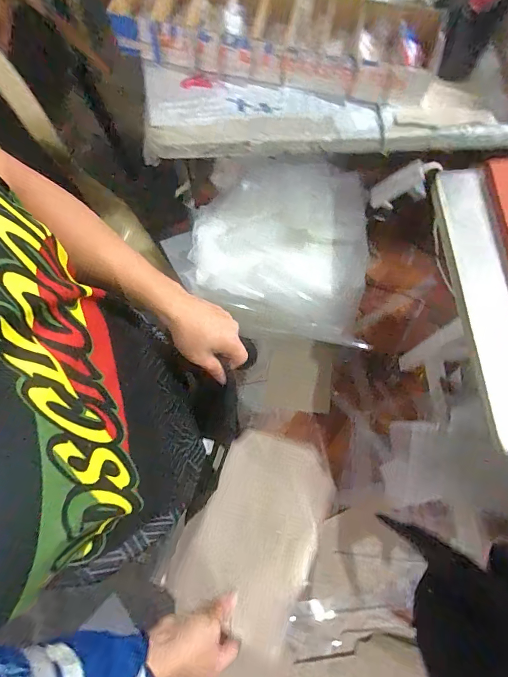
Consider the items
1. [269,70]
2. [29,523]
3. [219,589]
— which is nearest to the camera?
[29,523]

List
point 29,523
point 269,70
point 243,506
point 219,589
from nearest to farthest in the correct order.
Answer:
1. point 29,523
2. point 219,589
3. point 243,506
4. point 269,70

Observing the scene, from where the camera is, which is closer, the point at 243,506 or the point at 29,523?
the point at 29,523

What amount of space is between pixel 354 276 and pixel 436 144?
448mm

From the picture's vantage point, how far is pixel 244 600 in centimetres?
51.8

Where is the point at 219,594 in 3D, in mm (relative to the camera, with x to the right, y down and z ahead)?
(-46, 348, 525)

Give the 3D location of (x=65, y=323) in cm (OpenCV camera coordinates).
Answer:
(-13.9, -1.1, 28.5)

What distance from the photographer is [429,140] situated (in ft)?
2.533

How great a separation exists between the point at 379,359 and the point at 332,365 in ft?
0.525

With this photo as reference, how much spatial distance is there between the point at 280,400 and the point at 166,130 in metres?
0.923

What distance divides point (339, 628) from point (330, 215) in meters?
1.248

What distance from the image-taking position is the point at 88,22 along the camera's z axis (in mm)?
1790

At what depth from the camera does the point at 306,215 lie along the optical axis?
1.198 meters

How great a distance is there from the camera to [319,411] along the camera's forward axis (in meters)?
1.345

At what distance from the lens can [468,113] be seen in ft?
2.478

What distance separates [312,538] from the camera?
0.542m

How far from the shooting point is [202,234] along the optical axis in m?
1.203

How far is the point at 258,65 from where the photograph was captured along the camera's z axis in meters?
0.750

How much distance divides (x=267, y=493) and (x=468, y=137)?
77.7cm

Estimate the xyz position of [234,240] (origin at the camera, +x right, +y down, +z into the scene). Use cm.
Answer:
(-6.0, -30.4, 119.6)

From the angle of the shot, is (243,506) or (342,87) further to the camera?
(342,87)

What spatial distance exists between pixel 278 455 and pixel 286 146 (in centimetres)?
57.7

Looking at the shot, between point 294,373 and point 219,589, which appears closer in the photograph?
point 219,589
